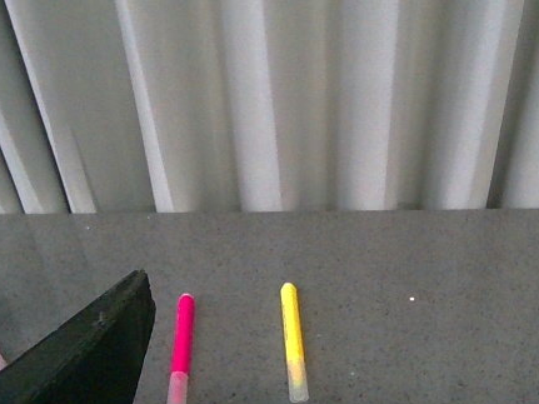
After a horizontal flip of the picture, would the yellow marker seen at column 292, row 332 sit further to the right or left than the pink pen seen at column 180, row 357?
Answer: Left.
If this photo were mirrored left-to-right, would the pink pen seen at column 180, row 357 then appear to the left of the yellow marker seen at column 292, row 332?
Answer: No.
